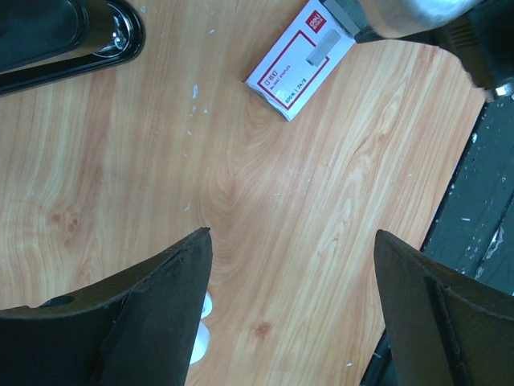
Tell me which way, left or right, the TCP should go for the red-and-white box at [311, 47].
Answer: right
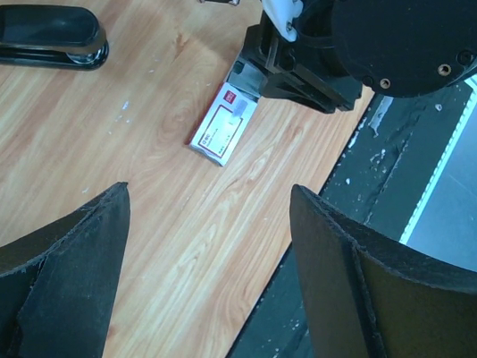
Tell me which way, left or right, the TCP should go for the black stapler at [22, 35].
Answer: left
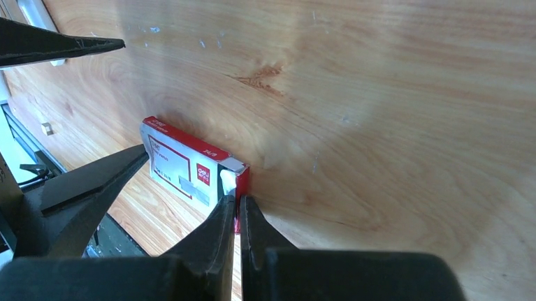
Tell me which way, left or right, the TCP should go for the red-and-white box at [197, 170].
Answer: left
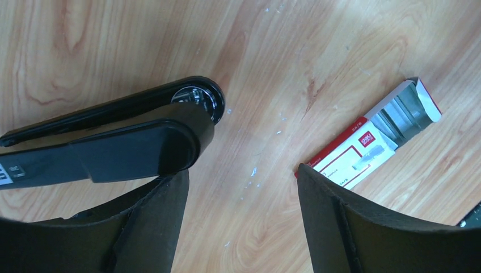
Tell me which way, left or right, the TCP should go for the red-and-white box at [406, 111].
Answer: right
